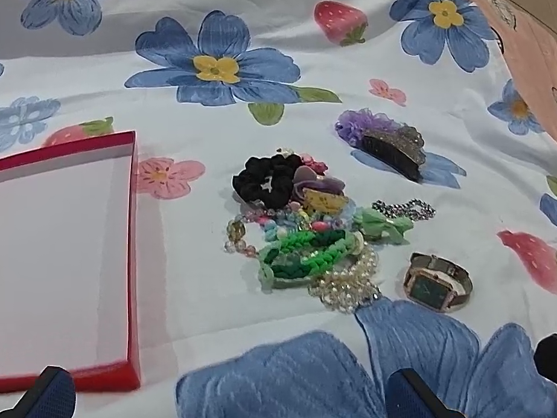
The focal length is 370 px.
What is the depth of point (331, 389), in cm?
18.5
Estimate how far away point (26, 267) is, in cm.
27.1
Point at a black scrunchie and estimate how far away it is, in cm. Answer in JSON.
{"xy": [276, 168], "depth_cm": 33.7}
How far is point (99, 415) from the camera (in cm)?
15.7
